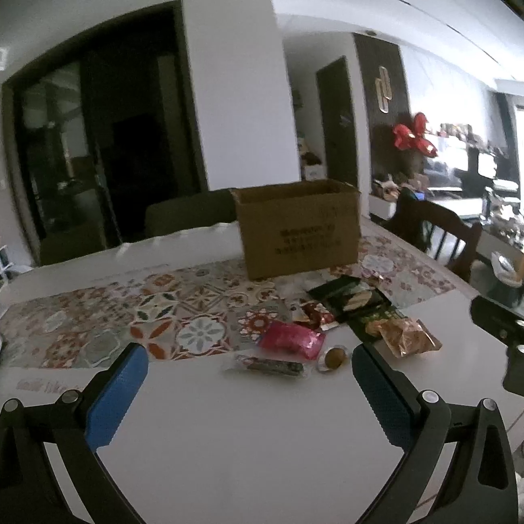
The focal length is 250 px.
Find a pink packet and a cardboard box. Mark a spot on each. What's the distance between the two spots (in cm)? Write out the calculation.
Pink packet: at (289, 337), depth ≈ 30.2 cm
Cardboard box: at (300, 226), depth ≈ 42.9 cm
Difference across the image ≈ 17.0 cm
Depth difference = 42.9 - 30.2 = 12.7 cm
Total distance = √(difference across the image² + depth difference²) = √(17.0² + 12.7²) = 21.2 cm
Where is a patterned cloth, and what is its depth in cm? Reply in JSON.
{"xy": [204, 310], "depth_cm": 41.7}
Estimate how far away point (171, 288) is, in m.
0.495
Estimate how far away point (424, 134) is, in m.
2.001
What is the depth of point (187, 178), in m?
1.548
